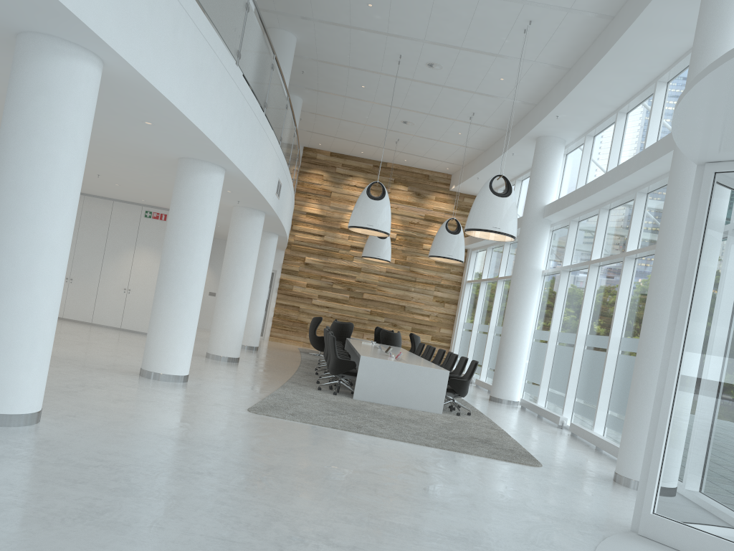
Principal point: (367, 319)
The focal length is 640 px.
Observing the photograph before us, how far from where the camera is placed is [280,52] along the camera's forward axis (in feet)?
41.4

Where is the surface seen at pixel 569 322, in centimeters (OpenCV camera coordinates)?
(418, 6, 1313)

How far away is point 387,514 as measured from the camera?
181 inches

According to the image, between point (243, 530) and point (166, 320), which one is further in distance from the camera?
point (166, 320)

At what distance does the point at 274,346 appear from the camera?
19250 millimetres

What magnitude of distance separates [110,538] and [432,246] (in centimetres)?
1279

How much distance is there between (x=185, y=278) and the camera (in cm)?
880

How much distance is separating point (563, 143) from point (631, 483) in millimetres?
9439

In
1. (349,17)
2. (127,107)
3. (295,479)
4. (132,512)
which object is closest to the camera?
(132,512)

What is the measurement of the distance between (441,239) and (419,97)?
3365 mm

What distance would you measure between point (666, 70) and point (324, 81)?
7.79 metres

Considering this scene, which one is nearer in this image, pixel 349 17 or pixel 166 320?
pixel 166 320

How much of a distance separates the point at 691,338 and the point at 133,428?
16.0 feet

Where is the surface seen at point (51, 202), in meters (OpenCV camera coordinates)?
(-2.52, -0.94, 5.09)

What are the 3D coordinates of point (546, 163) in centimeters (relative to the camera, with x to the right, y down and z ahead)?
(406, -353, 1438)

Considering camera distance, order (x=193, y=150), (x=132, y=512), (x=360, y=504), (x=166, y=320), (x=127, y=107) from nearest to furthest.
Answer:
1. (x=132, y=512)
2. (x=360, y=504)
3. (x=127, y=107)
4. (x=193, y=150)
5. (x=166, y=320)

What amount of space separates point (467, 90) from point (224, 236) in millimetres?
9466

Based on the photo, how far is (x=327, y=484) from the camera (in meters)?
5.08

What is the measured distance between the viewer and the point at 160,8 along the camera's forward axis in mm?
5675

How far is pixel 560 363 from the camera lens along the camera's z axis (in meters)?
13.2

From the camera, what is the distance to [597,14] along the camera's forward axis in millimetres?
9991

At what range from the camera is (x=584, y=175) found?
13674mm

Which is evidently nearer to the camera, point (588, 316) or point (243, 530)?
point (243, 530)
